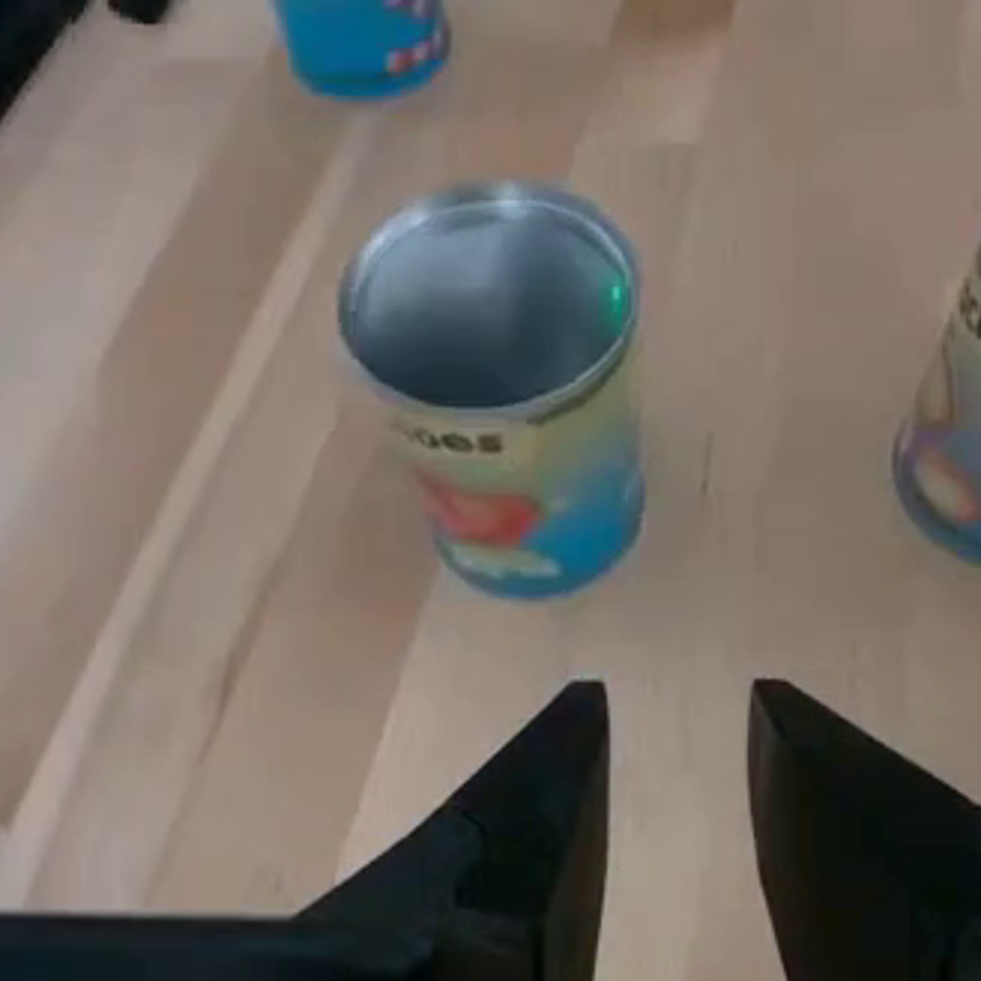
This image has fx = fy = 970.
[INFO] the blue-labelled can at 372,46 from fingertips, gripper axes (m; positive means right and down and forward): [-0.09, -0.11, 0.31]
